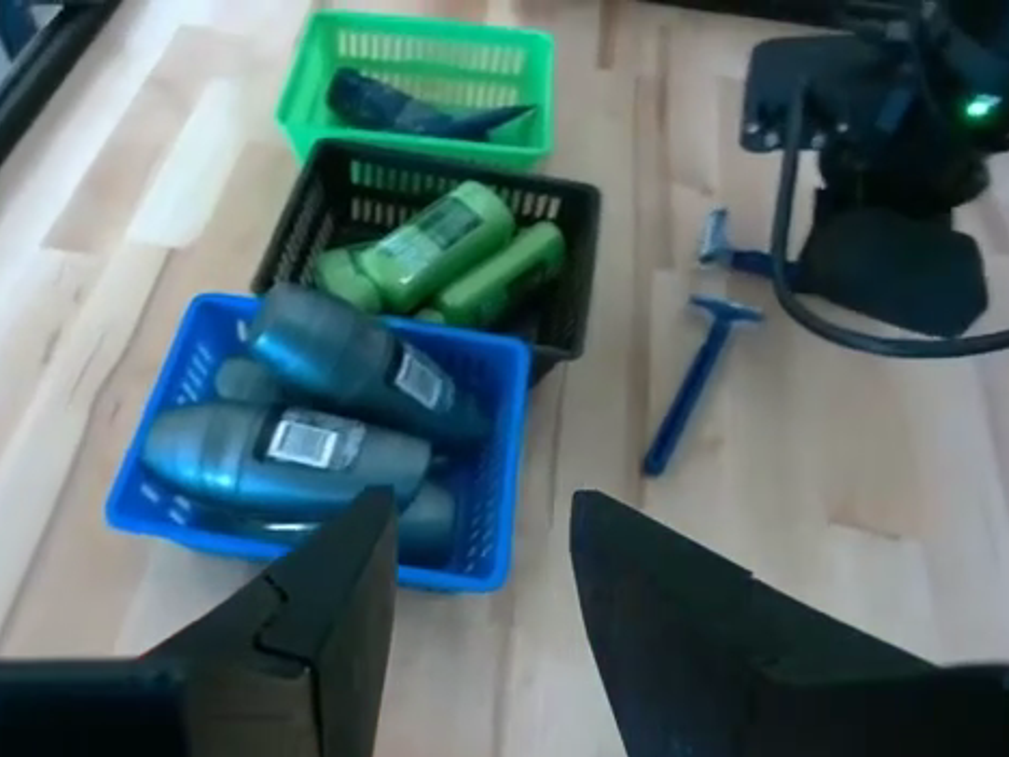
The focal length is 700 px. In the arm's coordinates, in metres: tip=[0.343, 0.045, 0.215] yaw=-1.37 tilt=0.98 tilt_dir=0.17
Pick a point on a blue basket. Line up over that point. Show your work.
Blue basket: pixel (132, 503)
Going straight down, the gripper lands at: (427, 749)
Error right in the picture ≈ -0.117 m
Error up in the picture ≈ 0.075 m
Picture right, in the arm's axes = (cos(yaw), sin(yaw)) = (cos(-1.37), sin(-1.37)) = (0.199, -0.980)
Picture up, in the arm's axes = (-sin(yaw), cos(yaw)) = (0.980, 0.199)
Move = error right · picture right + error up · picture up = -0.117 · (0.199, -0.980) + 0.075 · (0.980, 0.199) = (0.050, 0.130) m
Goal = tip + move = (0.343, 0.045) + (0.050, 0.130) = (0.393, 0.175) m
Length of the move = √(0.050² + 0.130²) = 0.139 m
Already lined up (within 0.02 m)? 0.139 ≥ 0.02, so no
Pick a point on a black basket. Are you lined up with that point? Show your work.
Black basket: pixel (557, 303)
Going straight down, the gripper lands at: (427, 749)
Error right in the picture ≈ 0.067 m
Error up in the picture ≈ 0.211 m
Picture right, in the arm's axes = (cos(yaw), sin(yaw)) = (cos(-1.37), sin(-1.37)) = (0.199, -0.980)
Picture up, in the arm's axes = (-sin(yaw), cos(yaw)) = (0.980, 0.199)
Move = error right · picture right + error up · picture up = 0.067 · (0.199, -0.980) + 0.211 · (0.980, 0.199) = (0.220, -0.024) m
Goal = tip + move = (0.343, 0.045) + (0.220, -0.024) = (0.563, 0.021) m
Length of the move = √(0.220² + (-0.024)²) = 0.221 m
Lined up (within 0.02 m)? 0.221 ≥ 0.02, so no
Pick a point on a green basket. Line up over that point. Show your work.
Green basket: pixel (417, 44)
Going straight down, the gripper lands at: (427, 749)
Error right in the picture ≈ -0.010 m
Error up in the picture ≈ 0.389 m
Picture right, in the arm's axes = (cos(yaw), sin(yaw)) = (cos(-1.37), sin(-1.37)) = (0.199, -0.980)
Picture up, in the arm's axes = (-sin(yaw), cos(yaw)) = (0.980, 0.199)
Move = error right · picture right + error up · picture up = -0.010 · (0.199, -0.980) + 0.389 · (0.980, 0.199) = (0.379, 0.087) m
Goal = tip + move = (0.343, 0.045) + (0.379, 0.087) = (0.722, 0.132) m
Length of the move = √(0.379² + 0.087²) = 0.389 m
Already lined up (within 0.02 m)? 0.389 ≥ 0.02, so no
